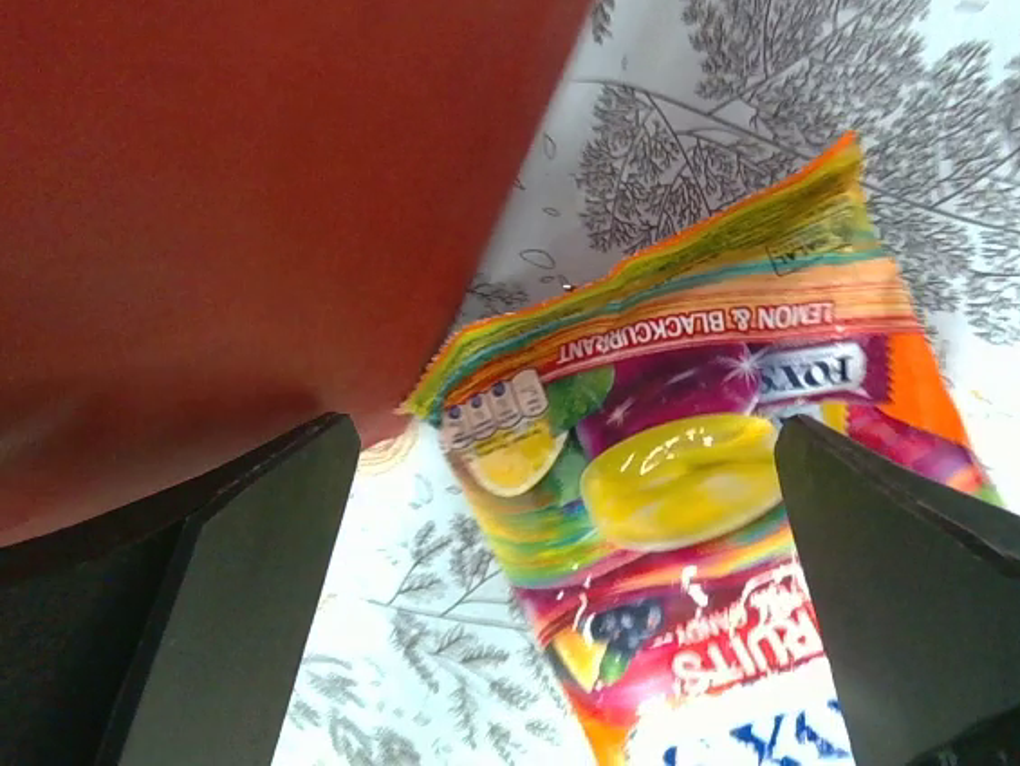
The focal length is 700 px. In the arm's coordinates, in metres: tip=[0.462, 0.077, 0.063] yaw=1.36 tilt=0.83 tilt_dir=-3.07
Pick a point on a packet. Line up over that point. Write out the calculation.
Packet: pixel (611, 414)
Where the gripper would land: (598, 407)
Offset right in the picture ≈ 0.002 m
Offset up in the picture ≈ -0.002 m
Picture right, in the arm's axes = (cos(yaw), sin(yaw)) = (cos(1.36), sin(1.36)) = (0.209, 0.978)
Picture up, in the arm's axes = (-sin(yaw), cos(yaw)) = (-0.978, 0.209)
Move = offset right × picture right + offset up × picture up = 0.002 × (0.209, 0.978) + (-0.002) × (-0.978, 0.209) = (0.002, 0.002) m
Goal = tip + move = (0.462, 0.077) + (0.002, 0.002) = (0.464, 0.079) m
Distance to move = √(0.002² + 0.002²) = 0.003 m
Lined up already (within 0.02 m)? 0.003 < 0.02, so yes
